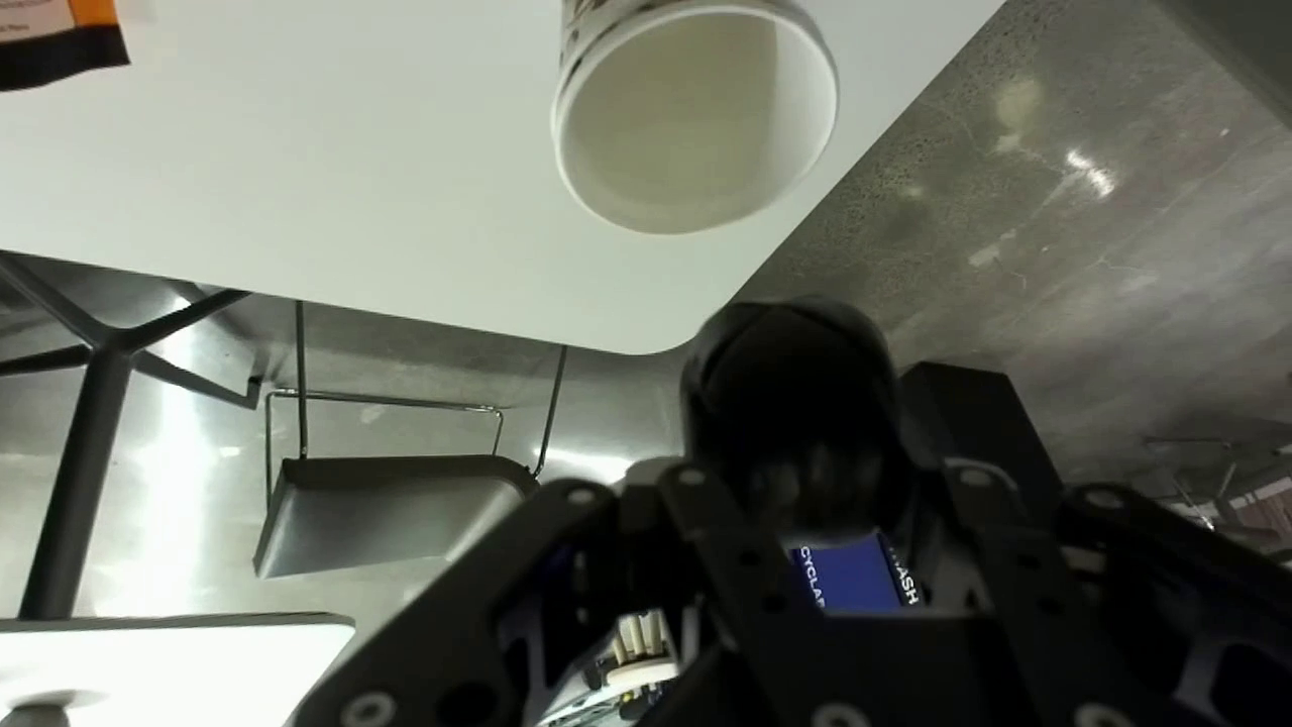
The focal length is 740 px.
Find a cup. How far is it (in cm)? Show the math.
Location: (697, 89)
Edge pixels: (551, 117), (835, 117)
Apparent size = 835 - 551 = 284 px
True size ≈ 8.6 cm
Distance = focal length * true size / apparent size = 740 * 8.6 / 284 = 22.4 cm
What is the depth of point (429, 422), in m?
2.000
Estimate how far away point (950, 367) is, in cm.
215.7
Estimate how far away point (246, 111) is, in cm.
32.9
